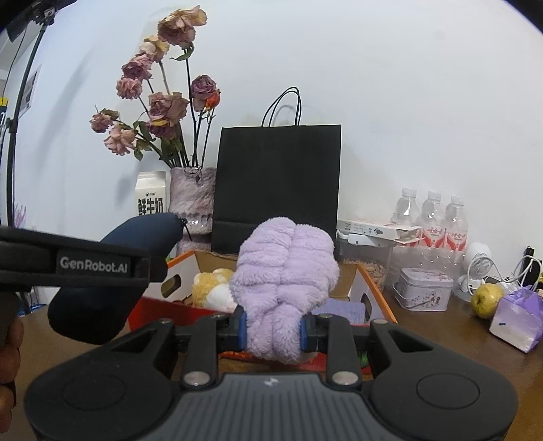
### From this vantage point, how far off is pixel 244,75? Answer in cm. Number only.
54.9

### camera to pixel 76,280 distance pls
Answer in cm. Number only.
7.8

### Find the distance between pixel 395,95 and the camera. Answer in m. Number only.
0.463

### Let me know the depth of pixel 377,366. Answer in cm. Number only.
7.3

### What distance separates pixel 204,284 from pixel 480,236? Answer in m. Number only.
0.630

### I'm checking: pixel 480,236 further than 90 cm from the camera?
no

